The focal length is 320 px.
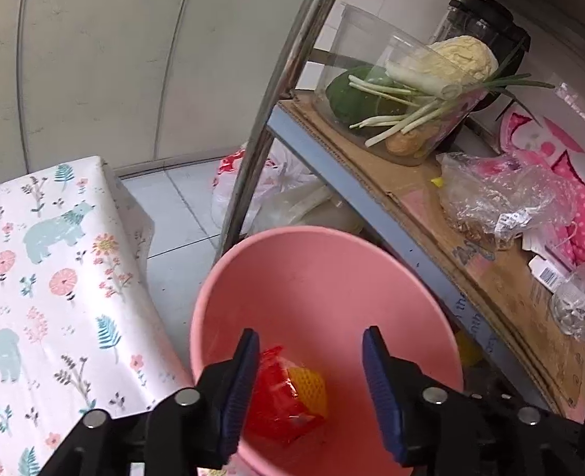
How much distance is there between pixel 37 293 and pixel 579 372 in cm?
54.5

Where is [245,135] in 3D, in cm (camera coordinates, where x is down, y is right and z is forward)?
(-36.7, -17.0, 111.3)

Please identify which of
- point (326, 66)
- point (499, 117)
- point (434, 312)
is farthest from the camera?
point (499, 117)

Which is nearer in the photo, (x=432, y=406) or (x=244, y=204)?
(x=432, y=406)

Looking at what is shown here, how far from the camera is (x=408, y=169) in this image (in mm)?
401

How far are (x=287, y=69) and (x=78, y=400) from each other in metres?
0.428

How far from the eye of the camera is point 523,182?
279 mm

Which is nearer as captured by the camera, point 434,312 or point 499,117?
point 434,312

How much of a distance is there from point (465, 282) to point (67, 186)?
38.7 centimetres

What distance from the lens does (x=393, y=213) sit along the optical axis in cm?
33.0

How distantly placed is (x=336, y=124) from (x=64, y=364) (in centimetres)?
37.3

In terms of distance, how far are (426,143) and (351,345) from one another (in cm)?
27.5

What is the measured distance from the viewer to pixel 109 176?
0.877 feet

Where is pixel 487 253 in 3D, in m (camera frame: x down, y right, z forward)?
(0.016, 0.224, 0.324)

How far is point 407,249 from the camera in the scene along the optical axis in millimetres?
338

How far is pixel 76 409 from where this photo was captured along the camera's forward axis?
137mm

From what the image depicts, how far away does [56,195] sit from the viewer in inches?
8.60

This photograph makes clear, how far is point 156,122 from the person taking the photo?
0.833m

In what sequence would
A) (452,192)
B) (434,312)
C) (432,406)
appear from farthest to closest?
(452,192) > (434,312) > (432,406)

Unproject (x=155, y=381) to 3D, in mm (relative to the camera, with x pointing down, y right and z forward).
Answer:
(82, -81, 162)

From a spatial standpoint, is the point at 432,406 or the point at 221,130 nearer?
the point at 432,406

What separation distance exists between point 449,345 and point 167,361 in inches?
9.23

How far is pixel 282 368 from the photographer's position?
0.389 metres
